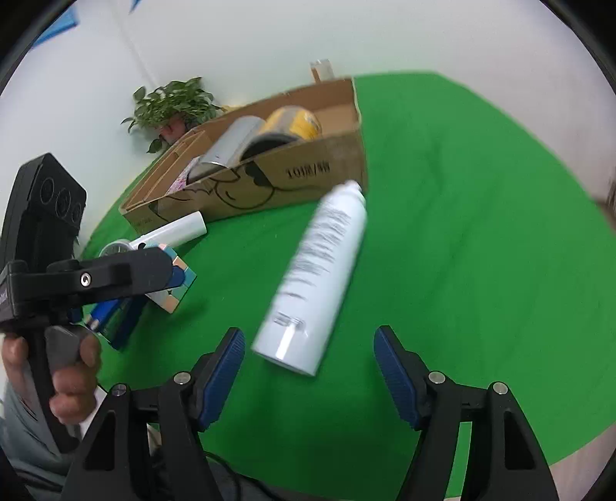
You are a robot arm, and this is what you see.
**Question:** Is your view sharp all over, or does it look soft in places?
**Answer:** Soft and slightly blurry in places

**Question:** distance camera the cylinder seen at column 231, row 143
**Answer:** About 29.5 cm.

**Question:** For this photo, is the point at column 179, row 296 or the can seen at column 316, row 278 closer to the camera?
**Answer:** The can seen at column 316, row 278.

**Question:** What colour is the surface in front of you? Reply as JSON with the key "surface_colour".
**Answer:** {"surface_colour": "green"}

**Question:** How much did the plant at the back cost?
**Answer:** Can't tell from the photo

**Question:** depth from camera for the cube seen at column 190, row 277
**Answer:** About 26.9 cm.

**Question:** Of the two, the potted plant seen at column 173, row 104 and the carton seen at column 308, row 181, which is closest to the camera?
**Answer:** The carton.

